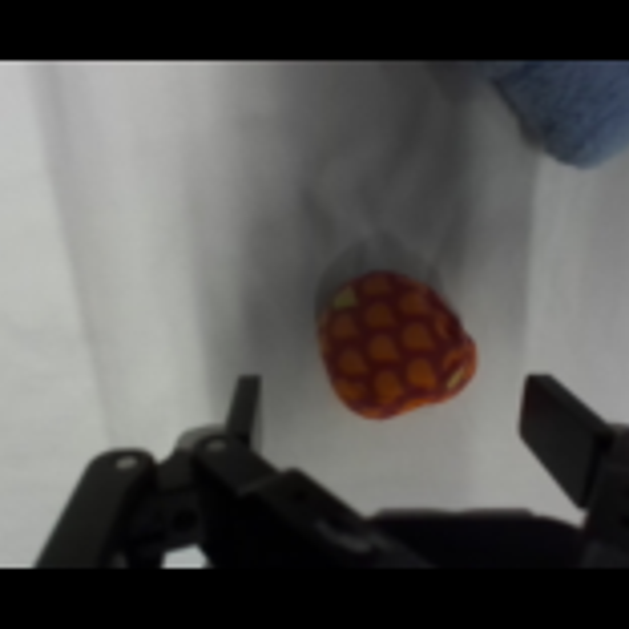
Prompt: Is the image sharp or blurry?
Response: Slightly blurry

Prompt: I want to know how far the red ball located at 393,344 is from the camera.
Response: 0.200 m

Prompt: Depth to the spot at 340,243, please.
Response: 0.227 m

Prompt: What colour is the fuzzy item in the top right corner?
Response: It is blue.

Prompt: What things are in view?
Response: A patterned roundish object, a fuzzy item, a pale cloth-like surface and a gripper

